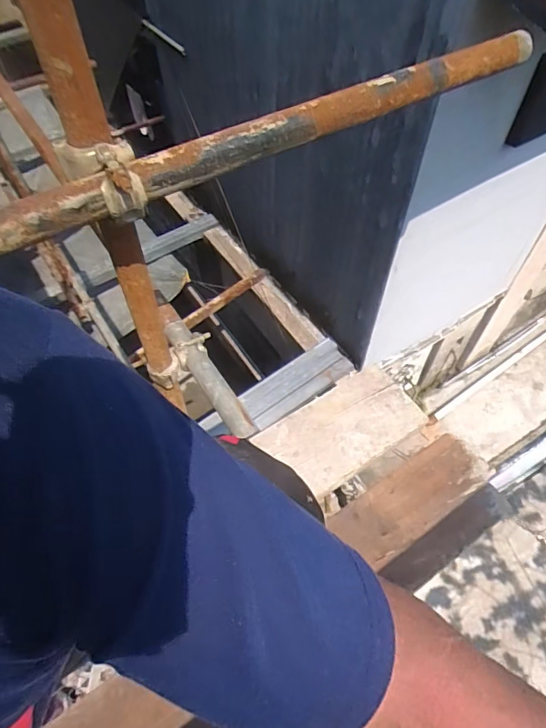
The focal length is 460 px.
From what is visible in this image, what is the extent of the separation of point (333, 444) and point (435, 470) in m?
0.17

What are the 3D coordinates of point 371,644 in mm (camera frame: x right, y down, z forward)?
(43, 121, 201)

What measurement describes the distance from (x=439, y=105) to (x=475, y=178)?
1.666 ft

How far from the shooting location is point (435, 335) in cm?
280.1

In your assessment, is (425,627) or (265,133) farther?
(265,133)

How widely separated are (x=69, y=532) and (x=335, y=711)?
0.448 feet

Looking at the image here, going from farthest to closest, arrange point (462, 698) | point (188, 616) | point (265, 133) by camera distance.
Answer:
point (265, 133) → point (462, 698) → point (188, 616)

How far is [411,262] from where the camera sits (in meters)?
2.04

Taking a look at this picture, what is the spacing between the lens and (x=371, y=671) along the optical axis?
7.77 inches

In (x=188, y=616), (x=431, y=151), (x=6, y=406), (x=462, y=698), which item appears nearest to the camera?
(x=6, y=406)

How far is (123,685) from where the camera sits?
590 millimetres

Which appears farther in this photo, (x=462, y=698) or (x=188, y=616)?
(x=462, y=698)

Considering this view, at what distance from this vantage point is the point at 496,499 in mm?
741

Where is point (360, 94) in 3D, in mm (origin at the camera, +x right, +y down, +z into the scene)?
(117, -360, 619)

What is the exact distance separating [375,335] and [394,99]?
176.2 centimetres

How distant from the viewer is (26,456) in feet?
0.42

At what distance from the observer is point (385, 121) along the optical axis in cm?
154.6

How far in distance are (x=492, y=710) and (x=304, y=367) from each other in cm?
240.5

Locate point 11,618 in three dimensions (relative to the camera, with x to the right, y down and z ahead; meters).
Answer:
(-0.077, 0.075, 0.137)

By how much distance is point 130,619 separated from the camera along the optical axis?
15.1cm

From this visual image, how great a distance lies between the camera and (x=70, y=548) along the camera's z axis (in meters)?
0.14

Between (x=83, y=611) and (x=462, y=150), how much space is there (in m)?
1.83

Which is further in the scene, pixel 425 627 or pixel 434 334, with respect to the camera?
pixel 434 334
